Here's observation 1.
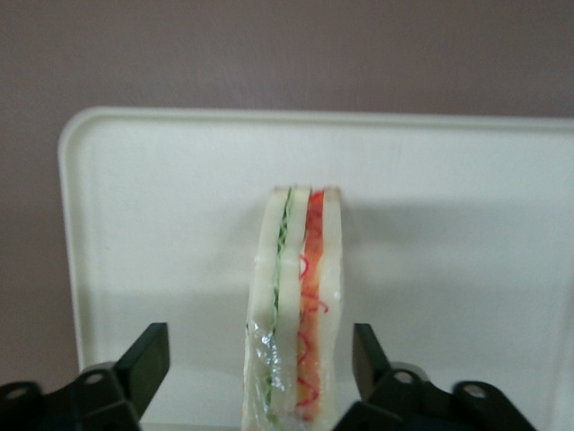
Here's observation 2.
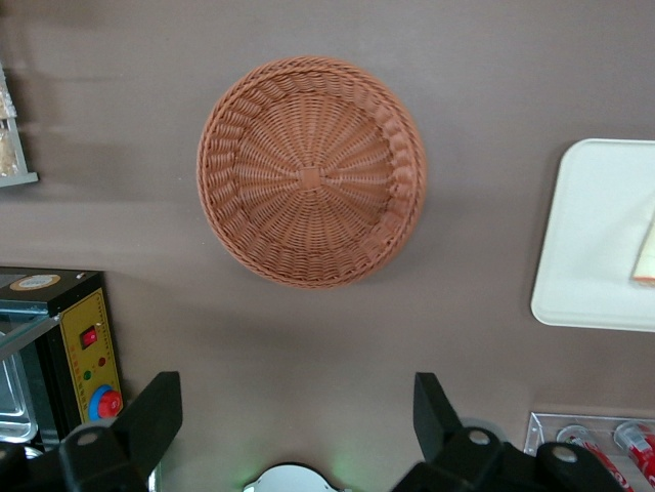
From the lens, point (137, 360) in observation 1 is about 12.0 centimetres away.
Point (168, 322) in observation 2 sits 65.2 centimetres from the camera.
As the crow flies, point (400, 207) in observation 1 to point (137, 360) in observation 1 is 19.0 centimetres.
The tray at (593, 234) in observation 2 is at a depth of 54.6 centimetres.
